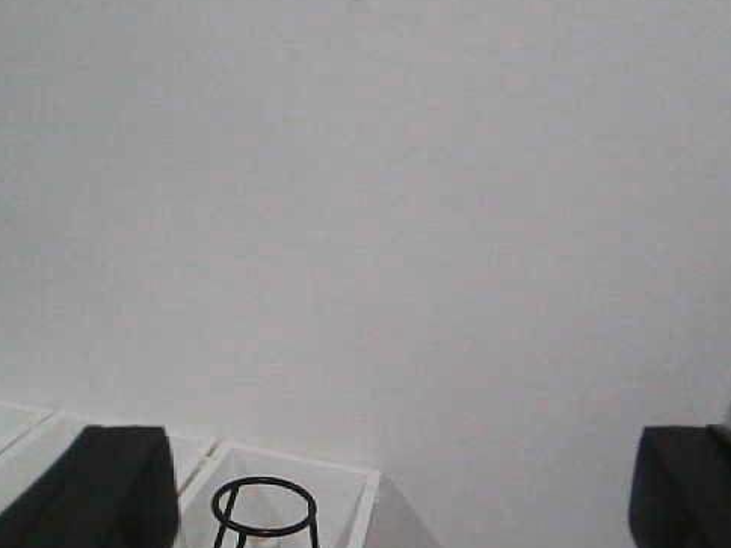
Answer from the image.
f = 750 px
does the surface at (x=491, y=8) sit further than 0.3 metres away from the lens Yes
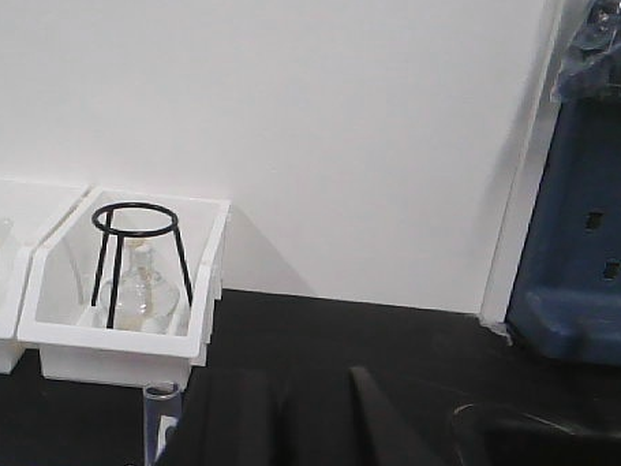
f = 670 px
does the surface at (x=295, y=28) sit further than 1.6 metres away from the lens No
